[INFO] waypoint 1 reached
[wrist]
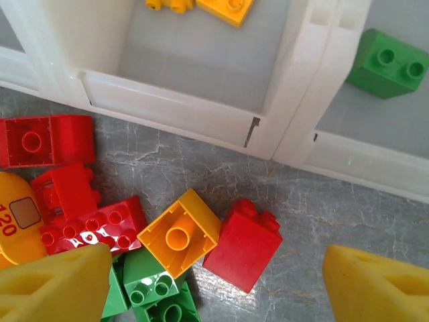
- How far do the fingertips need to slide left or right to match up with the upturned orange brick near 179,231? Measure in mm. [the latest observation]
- 22 millimetres to the left
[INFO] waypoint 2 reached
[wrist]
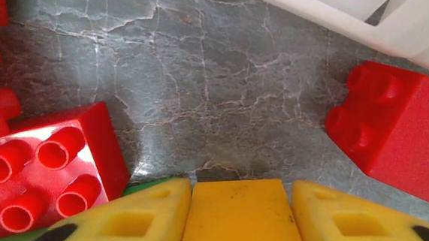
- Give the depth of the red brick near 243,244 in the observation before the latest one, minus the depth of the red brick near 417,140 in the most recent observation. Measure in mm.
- 68 millimetres
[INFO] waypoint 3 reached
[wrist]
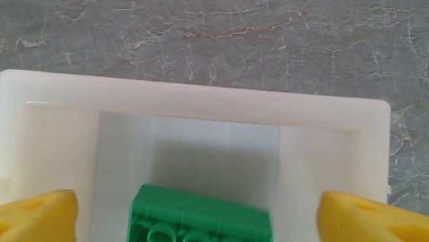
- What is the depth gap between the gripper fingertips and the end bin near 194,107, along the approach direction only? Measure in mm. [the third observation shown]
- 11 millimetres
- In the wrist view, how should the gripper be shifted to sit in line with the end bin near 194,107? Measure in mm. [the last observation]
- 1 millimetre to the left, 29 millimetres up
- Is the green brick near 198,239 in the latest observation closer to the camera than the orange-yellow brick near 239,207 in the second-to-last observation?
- No
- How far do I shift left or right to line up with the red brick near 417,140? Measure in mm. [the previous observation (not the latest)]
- 47 millimetres to the right
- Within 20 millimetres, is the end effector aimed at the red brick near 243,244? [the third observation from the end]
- No
